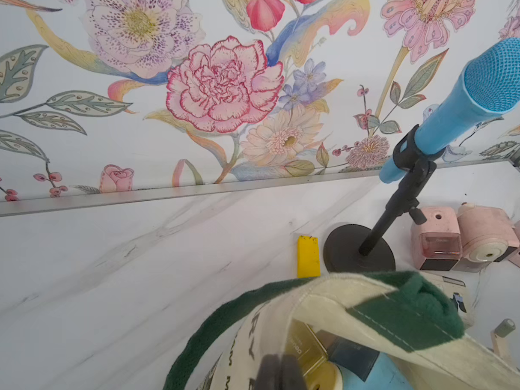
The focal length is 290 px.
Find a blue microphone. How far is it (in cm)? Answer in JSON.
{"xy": [497, 78], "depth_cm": 21.5}
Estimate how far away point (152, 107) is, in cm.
37.3
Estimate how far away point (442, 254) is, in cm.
41.1
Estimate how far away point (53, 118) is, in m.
0.352
